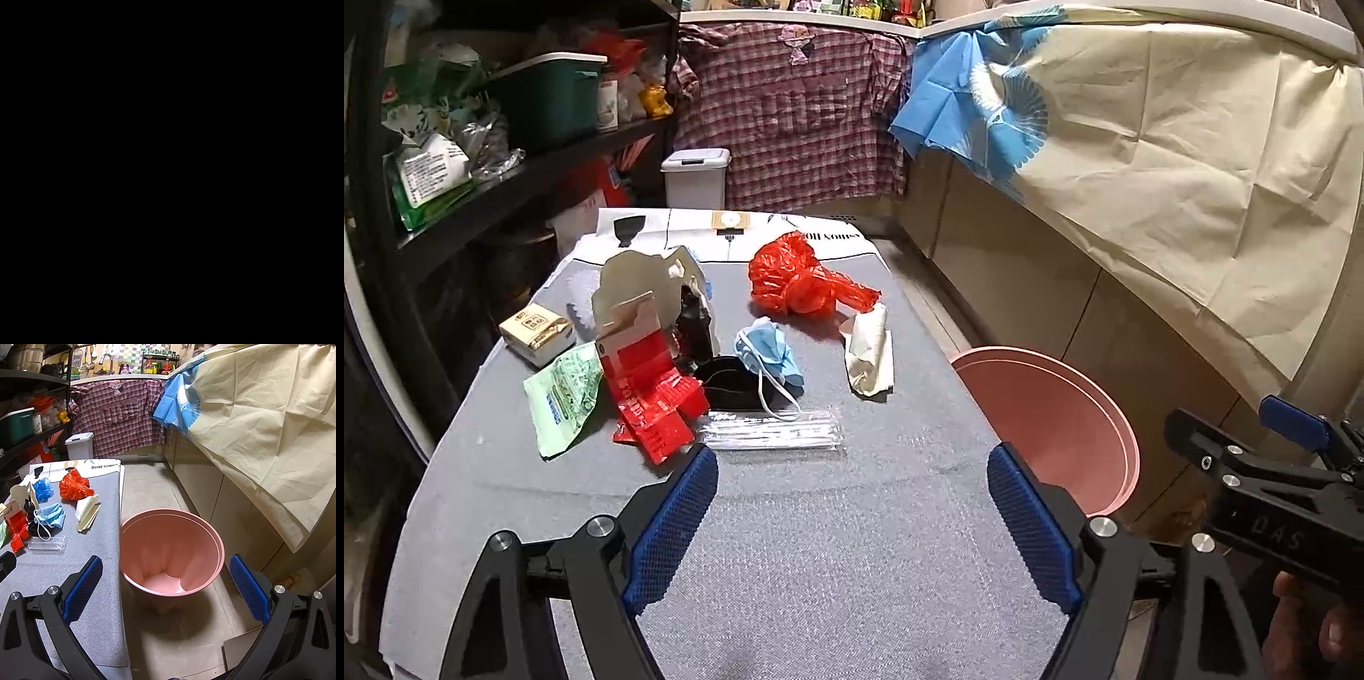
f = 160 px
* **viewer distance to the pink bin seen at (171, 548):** 49 cm
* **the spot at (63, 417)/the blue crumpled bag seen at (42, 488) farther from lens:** The spot at (63, 417)
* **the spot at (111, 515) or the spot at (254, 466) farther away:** The spot at (111, 515)
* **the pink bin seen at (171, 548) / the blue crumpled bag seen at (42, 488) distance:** 44 cm
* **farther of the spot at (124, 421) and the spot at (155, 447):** The spot at (155, 447)
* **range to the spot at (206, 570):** 39 cm
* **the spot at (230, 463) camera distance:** 34 cm
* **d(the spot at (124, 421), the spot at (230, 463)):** 110 cm
